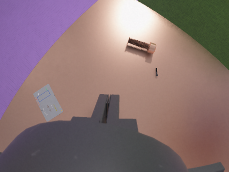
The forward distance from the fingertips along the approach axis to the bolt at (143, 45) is 0.279 m.
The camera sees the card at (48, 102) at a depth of 0.344 m.
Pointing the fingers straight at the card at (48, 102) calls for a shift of 0.178 m left and 0.090 m down.
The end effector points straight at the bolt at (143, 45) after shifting 0.074 m right and 0.044 m up.
